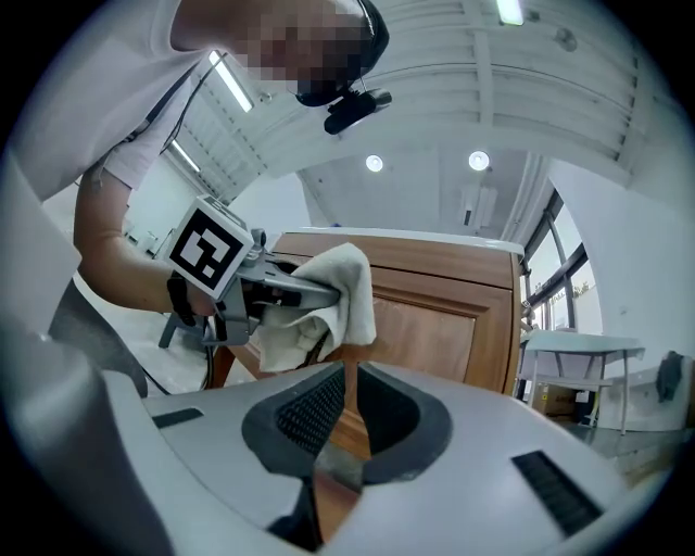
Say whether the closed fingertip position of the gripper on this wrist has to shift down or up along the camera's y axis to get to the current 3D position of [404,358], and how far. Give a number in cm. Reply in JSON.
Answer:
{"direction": "down", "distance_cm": 6.3}

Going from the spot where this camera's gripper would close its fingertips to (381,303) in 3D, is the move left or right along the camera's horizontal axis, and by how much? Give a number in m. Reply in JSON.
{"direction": "right", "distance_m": 0.059}

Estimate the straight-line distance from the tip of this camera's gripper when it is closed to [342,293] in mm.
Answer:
119

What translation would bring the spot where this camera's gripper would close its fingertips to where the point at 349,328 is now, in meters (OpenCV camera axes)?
(0.004, 0.016, 0.111)

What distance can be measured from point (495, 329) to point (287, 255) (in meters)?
0.484

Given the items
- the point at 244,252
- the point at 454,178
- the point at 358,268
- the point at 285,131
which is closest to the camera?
the point at 244,252

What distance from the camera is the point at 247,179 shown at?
339.5cm

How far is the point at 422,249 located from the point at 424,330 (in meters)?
0.148

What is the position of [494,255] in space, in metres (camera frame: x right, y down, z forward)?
(0.244, -0.038, 0.224)

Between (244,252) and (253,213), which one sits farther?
(253,213)

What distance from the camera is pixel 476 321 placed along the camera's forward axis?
0.637 feet

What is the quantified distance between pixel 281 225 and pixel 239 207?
56.36 inches

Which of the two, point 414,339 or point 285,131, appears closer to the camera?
point 414,339

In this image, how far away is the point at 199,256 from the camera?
0.112m

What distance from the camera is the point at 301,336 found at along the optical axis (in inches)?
9.12

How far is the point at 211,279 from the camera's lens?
122 millimetres

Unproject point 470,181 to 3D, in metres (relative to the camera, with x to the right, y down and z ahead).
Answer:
(3.678, -2.970, 3.918)

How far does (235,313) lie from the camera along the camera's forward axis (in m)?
0.148

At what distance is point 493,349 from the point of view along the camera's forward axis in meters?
0.165

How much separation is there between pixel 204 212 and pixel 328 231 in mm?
325

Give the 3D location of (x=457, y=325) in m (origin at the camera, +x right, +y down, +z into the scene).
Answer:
(0.154, 0.068, 0.206)

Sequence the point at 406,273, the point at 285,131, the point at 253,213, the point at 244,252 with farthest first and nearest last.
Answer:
the point at 253,213 → the point at 285,131 → the point at 406,273 → the point at 244,252

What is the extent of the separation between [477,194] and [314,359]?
6.337 meters

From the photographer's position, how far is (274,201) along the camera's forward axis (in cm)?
357.5

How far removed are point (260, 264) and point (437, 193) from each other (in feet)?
20.884

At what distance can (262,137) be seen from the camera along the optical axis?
2.214 meters

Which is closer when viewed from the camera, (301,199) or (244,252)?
(244,252)
